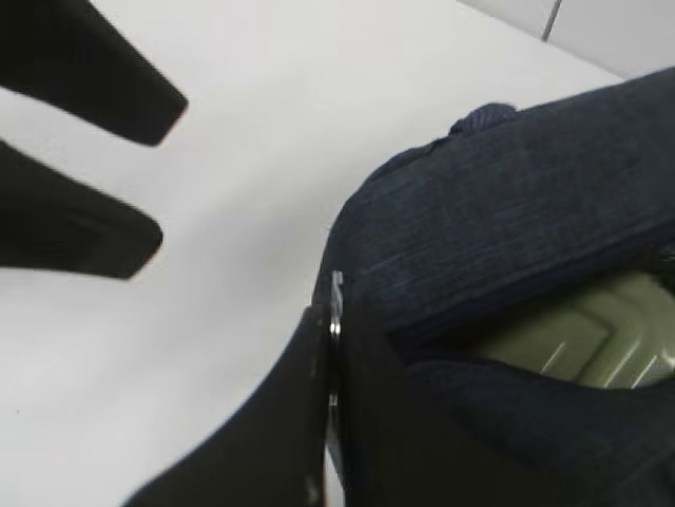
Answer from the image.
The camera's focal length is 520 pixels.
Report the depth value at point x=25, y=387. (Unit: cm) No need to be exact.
32cm
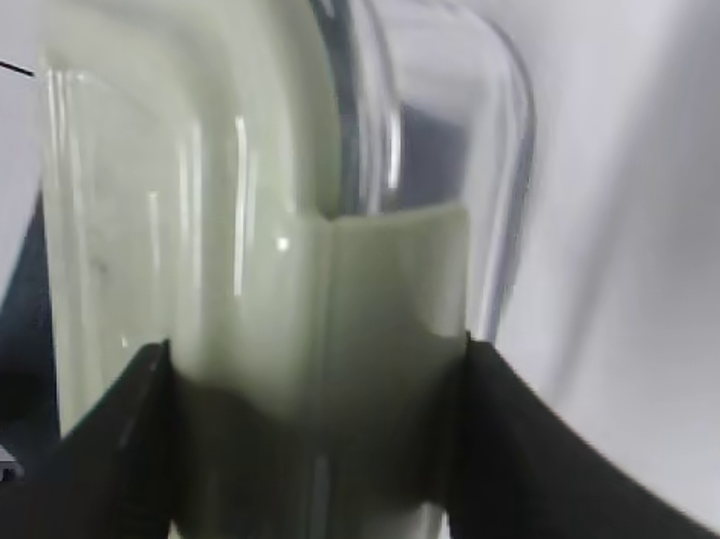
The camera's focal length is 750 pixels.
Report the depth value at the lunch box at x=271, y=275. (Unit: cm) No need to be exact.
10cm
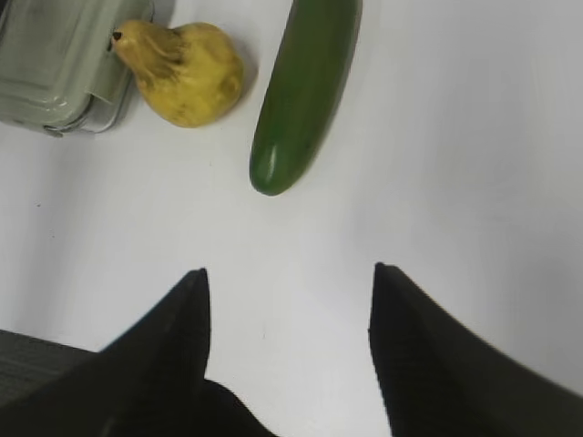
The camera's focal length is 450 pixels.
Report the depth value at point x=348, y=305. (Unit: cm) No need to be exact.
30cm
